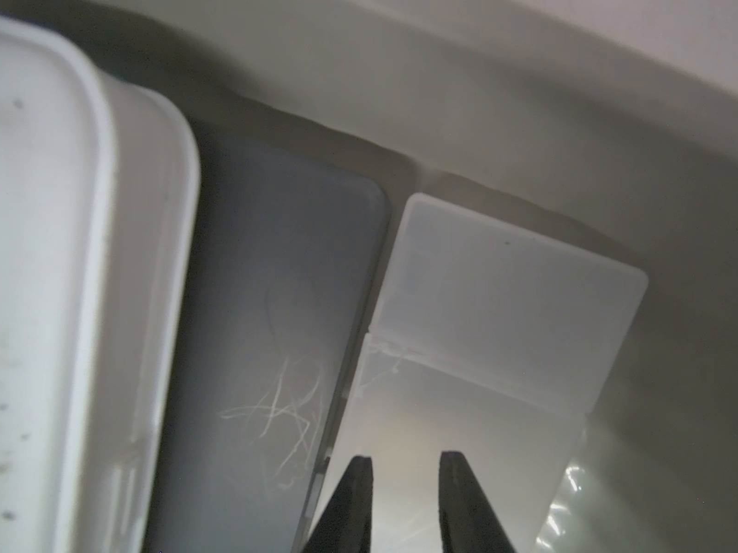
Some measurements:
point (458, 438) depth (from camera):
12.2 cm.
point (415, 457) depth (from camera):
12.4 cm.
point (311, 456) depth (from camera):
12.6 cm.
point (318, 431) depth (from camera):
12.5 cm.
point (264, 395) depth (from camera):
12.5 cm.
point (300, 165) depth (from camera):
11.2 cm.
point (525, 525) observed depth:
12.5 cm.
point (311, 456) ↔ point (264, 395) distance:
3.1 cm.
